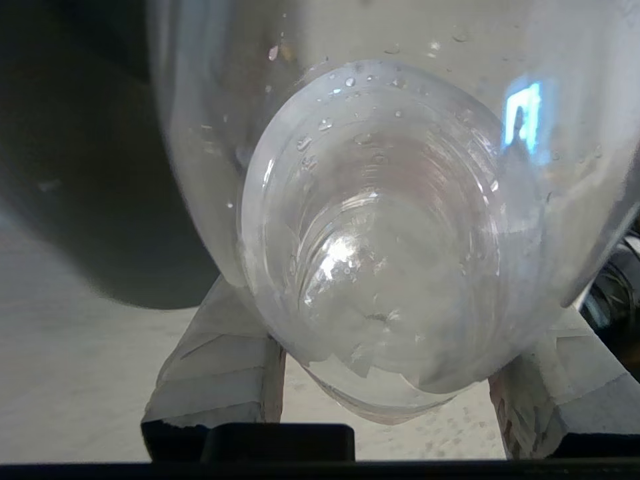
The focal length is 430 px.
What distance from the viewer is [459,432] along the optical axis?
7.68 inches

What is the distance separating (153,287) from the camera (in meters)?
0.20

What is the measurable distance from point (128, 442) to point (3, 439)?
4.5 cm

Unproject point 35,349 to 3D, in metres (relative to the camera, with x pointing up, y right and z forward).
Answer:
(-0.045, -0.117, 0.181)

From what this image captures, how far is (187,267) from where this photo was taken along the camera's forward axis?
201 millimetres

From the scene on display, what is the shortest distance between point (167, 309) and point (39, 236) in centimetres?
6.9

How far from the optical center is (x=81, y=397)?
6.85 inches

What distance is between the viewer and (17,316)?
0.19 metres

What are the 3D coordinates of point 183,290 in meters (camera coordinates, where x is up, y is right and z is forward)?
(-0.023, -0.061, 0.197)

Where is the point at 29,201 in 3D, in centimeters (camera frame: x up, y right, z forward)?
(1.8, -13.5, 20.5)

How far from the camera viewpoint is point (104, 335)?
185 mm

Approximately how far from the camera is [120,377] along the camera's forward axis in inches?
7.03

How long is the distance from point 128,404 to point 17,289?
0.07 metres

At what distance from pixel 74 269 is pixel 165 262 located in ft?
0.13

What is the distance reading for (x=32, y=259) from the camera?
0.647 ft

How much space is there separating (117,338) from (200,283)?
41 mm

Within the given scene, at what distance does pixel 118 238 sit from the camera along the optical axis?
0.20m

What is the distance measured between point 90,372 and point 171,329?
0.114 ft
